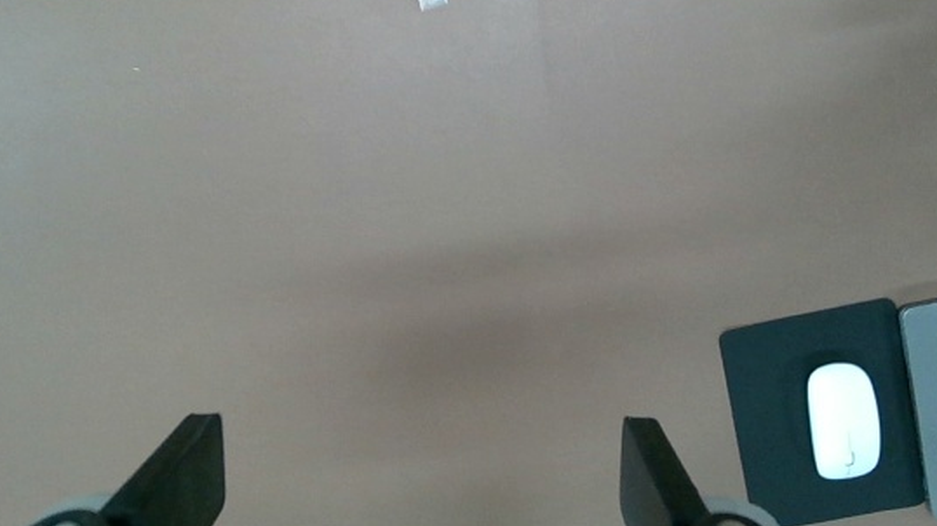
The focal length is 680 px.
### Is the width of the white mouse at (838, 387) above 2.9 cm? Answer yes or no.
Yes

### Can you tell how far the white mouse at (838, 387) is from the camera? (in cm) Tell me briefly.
Roughly 61.3 cm from the viewpoint.

